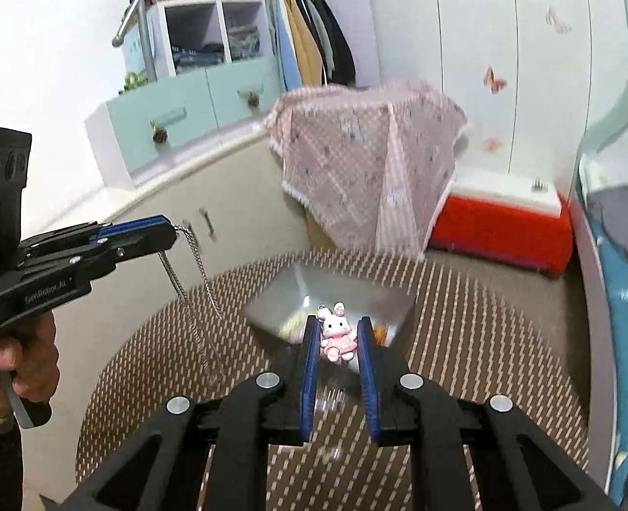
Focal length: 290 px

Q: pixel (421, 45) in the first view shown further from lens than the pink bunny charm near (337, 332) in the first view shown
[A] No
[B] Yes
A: B
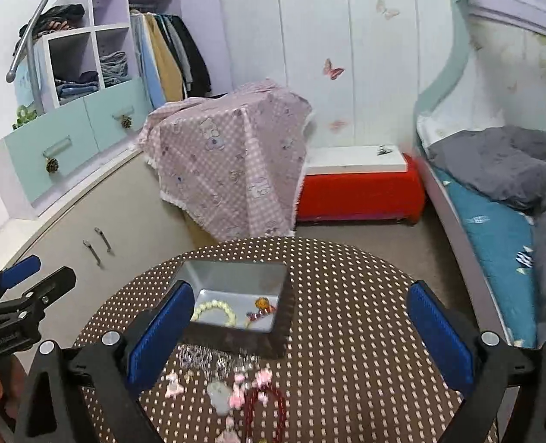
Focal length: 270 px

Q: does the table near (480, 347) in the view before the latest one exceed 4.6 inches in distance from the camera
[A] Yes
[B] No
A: A
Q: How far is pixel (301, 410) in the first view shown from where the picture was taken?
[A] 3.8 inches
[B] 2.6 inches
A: B
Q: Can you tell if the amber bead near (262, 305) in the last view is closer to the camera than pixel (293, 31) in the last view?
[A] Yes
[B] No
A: A
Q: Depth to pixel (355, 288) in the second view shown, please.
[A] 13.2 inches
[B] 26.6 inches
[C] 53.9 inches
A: A
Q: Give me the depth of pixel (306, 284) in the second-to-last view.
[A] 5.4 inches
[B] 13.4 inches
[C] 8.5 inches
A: B
